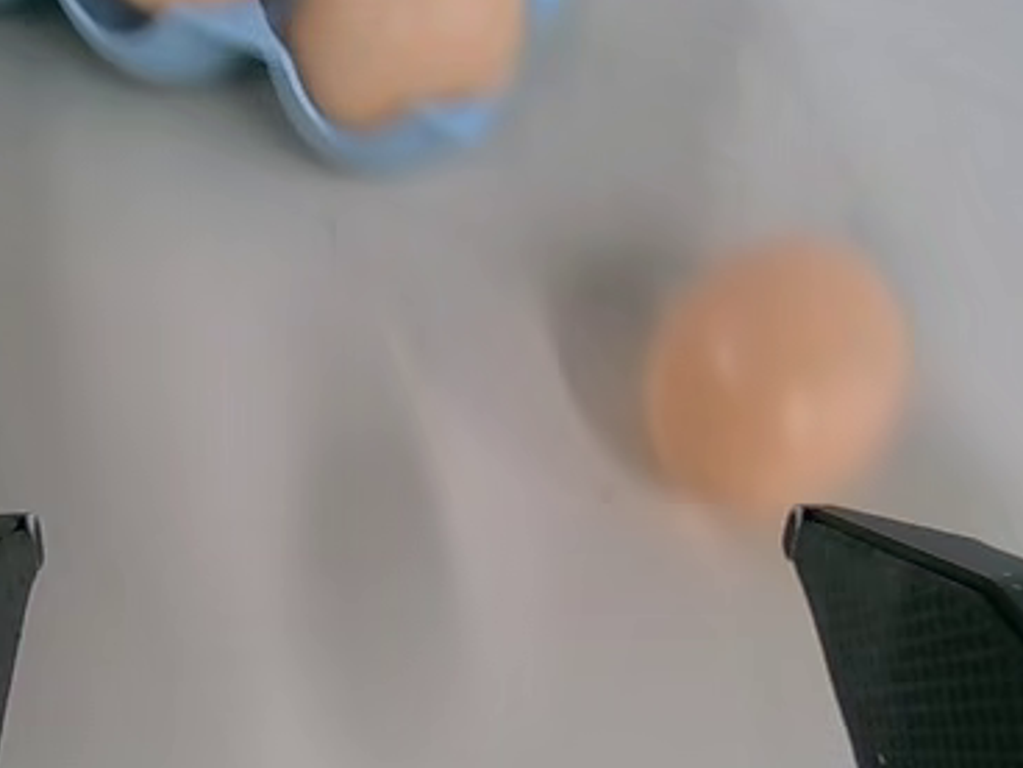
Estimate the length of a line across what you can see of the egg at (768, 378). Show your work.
Physical size: about 4.5 cm
Edge pixels: (646, 378), (907, 378)
Size in pixels = 907 - 646 = 261 px
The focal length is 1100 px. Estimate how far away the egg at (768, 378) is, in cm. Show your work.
Distance from the camera = focal length * physical size / size in pixels = 1100 * 4.5 / 261 = 19.0 cm
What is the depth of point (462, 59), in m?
0.211
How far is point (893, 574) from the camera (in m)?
0.086
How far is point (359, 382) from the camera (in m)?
0.204
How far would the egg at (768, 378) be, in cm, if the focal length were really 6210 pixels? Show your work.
Distance from the camera = focal length * physical size / size in pixels = 6210 * 4.5 / 261 = 107.1 cm
